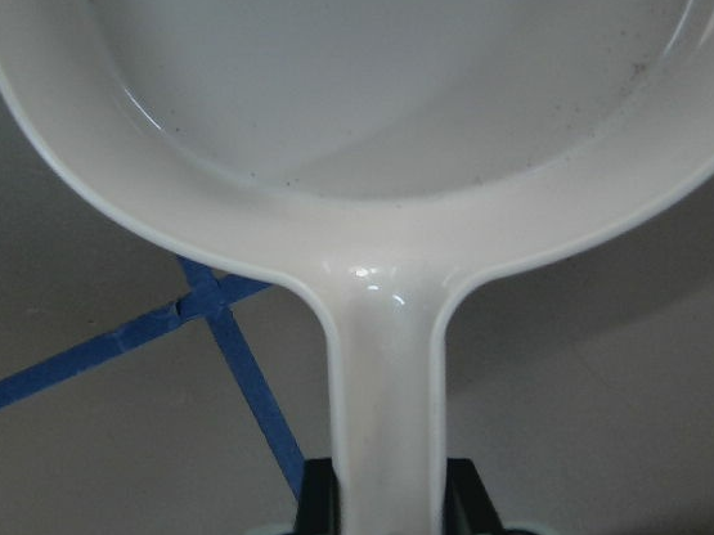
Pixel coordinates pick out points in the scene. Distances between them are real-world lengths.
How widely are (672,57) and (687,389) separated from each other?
0.109m

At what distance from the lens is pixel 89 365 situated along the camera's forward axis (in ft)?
0.730

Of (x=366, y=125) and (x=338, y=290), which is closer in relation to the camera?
(x=338, y=290)

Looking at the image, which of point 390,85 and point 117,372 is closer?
point 390,85

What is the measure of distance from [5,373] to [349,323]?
5.98 inches

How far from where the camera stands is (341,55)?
0.190m

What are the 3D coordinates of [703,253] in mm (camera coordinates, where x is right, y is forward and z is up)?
(113, 199, 4)

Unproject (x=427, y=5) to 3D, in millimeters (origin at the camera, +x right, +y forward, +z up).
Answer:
(22, 187, 81)

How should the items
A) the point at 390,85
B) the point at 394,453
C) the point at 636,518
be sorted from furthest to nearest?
the point at 636,518
the point at 390,85
the point at 394,453

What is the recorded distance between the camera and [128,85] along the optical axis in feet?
0.630

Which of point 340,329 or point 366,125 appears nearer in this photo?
point 340,329

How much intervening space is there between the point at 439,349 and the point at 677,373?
104 millimetres

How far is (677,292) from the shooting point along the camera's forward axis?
201mm

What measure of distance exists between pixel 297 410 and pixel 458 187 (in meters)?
0.099

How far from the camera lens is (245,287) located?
21.3cm

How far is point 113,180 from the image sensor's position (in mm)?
166

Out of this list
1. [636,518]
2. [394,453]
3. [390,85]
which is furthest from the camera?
[636,518]

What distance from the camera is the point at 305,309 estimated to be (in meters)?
0.212

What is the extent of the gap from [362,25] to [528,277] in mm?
99

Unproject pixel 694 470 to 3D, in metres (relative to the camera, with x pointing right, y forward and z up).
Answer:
(0.118, 0.209, -0.071)

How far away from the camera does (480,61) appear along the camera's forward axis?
0.190 metres

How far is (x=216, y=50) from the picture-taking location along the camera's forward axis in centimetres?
19.1

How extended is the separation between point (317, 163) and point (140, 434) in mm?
123
